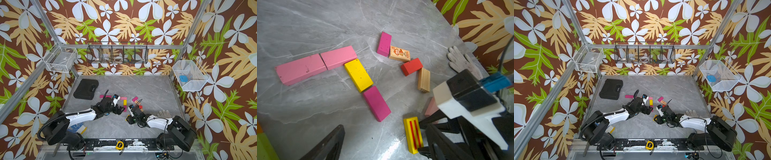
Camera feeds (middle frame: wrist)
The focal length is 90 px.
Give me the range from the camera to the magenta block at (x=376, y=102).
17.2 centimeters
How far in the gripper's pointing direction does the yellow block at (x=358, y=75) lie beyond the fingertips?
9.9 centimeters
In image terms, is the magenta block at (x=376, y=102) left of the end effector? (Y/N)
Y
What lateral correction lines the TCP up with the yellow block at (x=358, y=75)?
Left 5.2 centimeters
